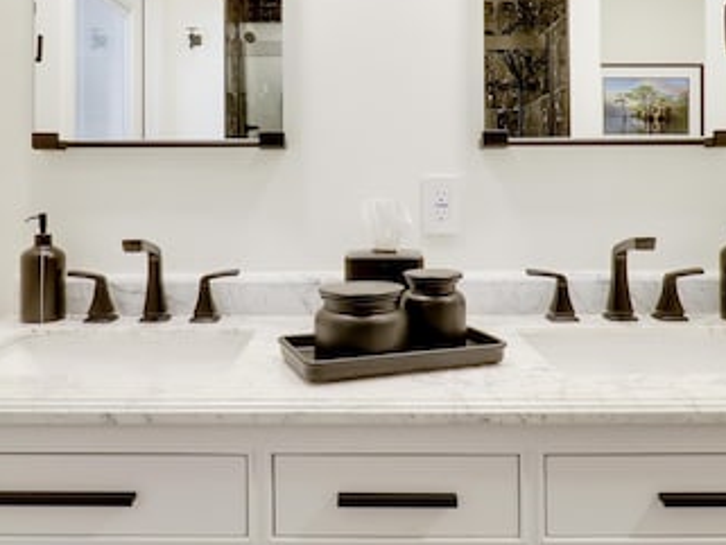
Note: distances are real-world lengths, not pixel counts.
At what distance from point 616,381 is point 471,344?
229mm

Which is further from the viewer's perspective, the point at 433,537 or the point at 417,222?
the point at 417,222

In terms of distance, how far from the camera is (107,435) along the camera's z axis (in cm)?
102

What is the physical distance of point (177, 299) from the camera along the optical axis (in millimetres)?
1578

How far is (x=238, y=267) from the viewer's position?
5.31 feet

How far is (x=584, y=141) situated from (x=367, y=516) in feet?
3.10

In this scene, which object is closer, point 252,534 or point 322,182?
point 252,534

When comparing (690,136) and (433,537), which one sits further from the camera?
(690,136)

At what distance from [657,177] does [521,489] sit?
88cm

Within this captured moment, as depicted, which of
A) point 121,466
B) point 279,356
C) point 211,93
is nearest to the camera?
point 121,466

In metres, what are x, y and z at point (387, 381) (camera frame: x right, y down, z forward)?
(0.04, 0.16, 1.12)

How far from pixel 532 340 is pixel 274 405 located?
0.63 m

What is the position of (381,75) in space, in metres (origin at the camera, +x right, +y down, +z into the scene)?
(0.04, -0.44, 1.57)

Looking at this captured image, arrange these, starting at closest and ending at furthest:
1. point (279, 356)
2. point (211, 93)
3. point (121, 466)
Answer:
point (121, 466) < point (279, 356) < point (211, 93)

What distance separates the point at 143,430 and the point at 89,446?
8 centimetres

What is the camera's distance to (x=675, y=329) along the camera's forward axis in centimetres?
147

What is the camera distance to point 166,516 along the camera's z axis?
3.39ft

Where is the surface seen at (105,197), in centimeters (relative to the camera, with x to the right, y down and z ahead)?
(-58, -17, 159)

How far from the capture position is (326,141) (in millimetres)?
1589

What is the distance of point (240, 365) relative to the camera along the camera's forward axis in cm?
121

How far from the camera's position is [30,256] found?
146 cm

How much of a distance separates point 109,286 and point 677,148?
1281mm

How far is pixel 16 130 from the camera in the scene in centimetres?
157
